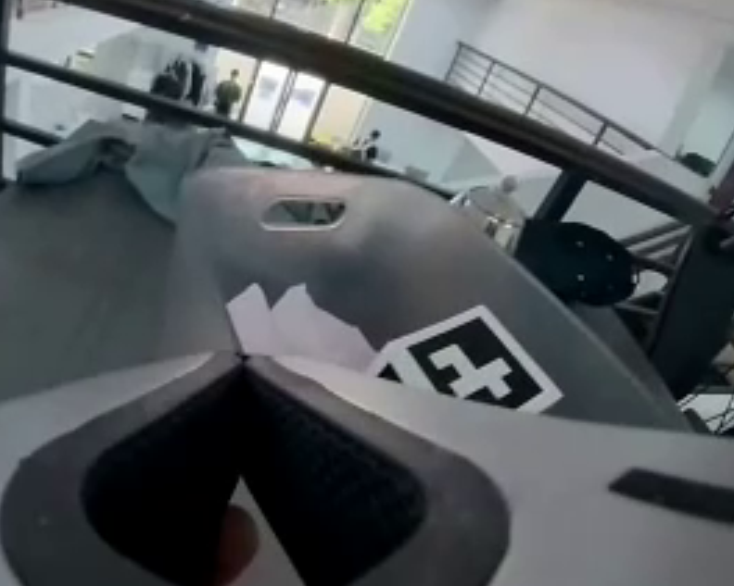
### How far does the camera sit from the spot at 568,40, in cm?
Close to 501.5 centimetres.

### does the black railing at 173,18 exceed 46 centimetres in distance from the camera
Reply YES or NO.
YES

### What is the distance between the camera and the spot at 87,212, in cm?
Depth: 46.9 centimetres.

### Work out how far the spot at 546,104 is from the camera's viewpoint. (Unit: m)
Close to 5.361 metres.

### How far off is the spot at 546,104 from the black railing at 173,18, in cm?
~586.5 centimetres

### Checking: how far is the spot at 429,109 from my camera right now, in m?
Looks like 0.850 metres.

